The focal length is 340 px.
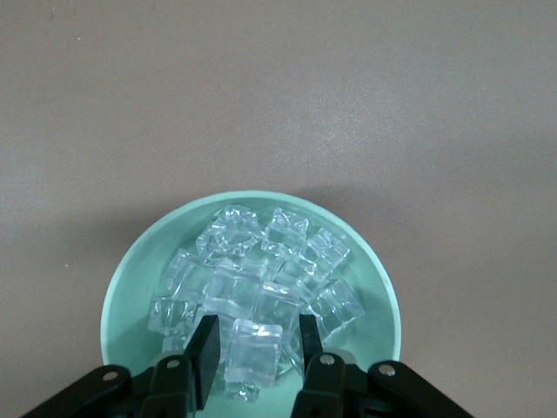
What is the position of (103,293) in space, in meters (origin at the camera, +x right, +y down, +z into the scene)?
(-0.108, 0.050, 0.204)

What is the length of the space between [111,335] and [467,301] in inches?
7.87

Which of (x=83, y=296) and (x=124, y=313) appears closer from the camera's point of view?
(x=124, y=313)

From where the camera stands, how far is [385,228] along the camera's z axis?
202 millimetres

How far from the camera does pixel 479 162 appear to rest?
198 millimetres

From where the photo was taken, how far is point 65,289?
20.4 centimetres

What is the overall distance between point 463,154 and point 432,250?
60 mm

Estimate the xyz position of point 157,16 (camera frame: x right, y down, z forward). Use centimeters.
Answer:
(-6.9, -11.0, 18.9)

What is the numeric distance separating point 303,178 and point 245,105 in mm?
54

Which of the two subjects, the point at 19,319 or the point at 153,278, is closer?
the point at 153,278

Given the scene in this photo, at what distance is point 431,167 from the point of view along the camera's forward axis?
19.8cm

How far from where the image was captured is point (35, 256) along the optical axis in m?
0.202

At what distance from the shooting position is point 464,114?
0.195m

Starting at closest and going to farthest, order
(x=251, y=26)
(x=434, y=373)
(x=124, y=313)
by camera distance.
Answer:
(x=124, y=313) < (x=251, y=26) < (x=434, y=373)

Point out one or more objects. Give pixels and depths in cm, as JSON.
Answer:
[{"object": "bowl", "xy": [130, 287], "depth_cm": 15.9}]

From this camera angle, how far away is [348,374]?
11.4 cm

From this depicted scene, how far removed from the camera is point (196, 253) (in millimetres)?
177

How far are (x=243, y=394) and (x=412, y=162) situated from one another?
6.42 inches
